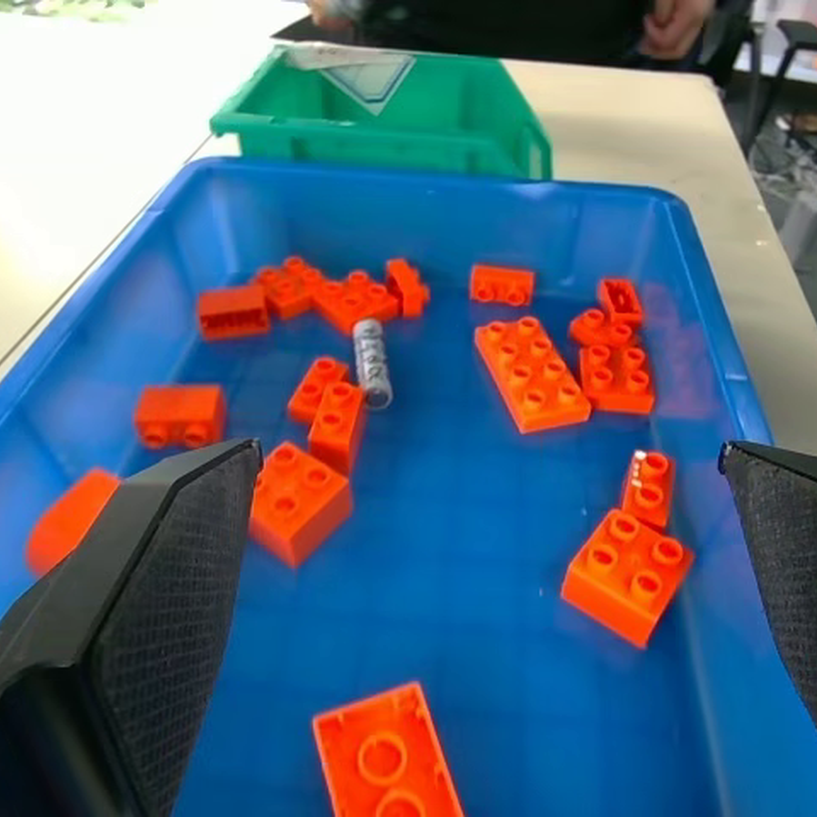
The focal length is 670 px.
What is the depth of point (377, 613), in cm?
21.0
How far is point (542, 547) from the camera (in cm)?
22.9
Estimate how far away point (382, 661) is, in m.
0.199
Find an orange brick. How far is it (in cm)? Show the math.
Position in the image: (383, 761)
Edge pixels: (327, 785), (440, 748)
Size in the image = sqrt((440 - 327)^2 + (785 - 748)^2) = 119 px
Real size: about 3.0 cm
Distance from the camera = focal length * real size / size in the image = 670 * 3.0 / 119 = 16.9 cm
